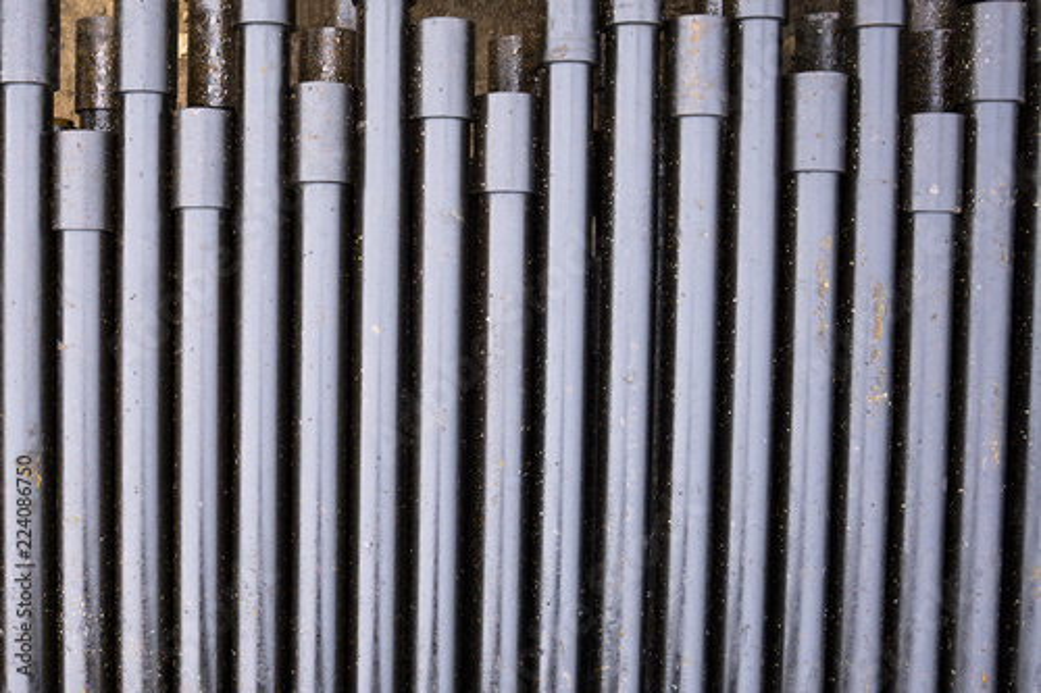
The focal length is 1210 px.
<question>how wide would u say the cylindrical metal rod located at (690, 352) is
(Unit: cm) Leave out the unit.</question>
<answer>4.2</answer>
